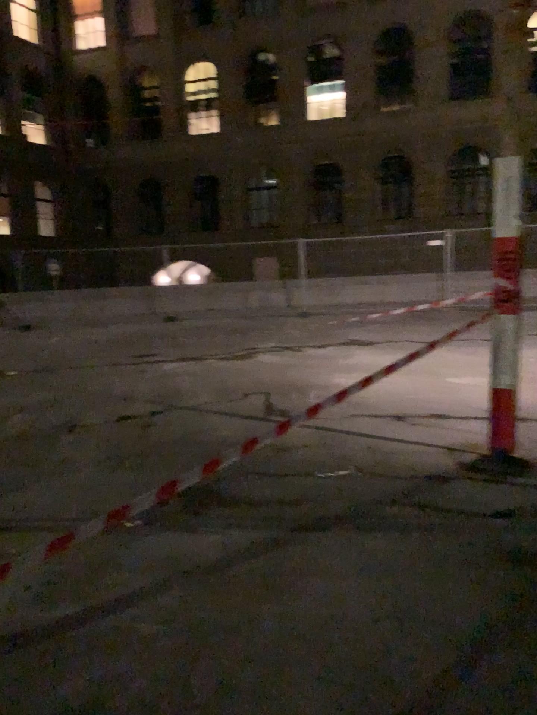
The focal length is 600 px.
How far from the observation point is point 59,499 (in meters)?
3.83

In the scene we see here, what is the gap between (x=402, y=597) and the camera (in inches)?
98.1

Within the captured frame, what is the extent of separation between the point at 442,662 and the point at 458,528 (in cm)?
107

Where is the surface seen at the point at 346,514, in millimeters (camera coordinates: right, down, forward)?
(448, 926, 3354)

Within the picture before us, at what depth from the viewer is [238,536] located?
318 centimetres

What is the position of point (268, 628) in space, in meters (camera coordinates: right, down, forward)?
(0.00, 1.11, 2.36)

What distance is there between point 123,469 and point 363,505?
185 cm

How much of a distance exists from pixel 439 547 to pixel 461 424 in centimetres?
216

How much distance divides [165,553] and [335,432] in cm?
216

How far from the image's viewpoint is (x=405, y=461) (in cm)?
414

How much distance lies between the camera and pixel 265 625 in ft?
7.81

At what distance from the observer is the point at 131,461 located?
455 centimetres

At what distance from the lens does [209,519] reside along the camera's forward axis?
3.43 meters

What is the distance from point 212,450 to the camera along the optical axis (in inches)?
185

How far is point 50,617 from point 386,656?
1412mm

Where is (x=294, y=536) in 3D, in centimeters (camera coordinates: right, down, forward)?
(14, 98, 313)

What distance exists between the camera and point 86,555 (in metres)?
3.09
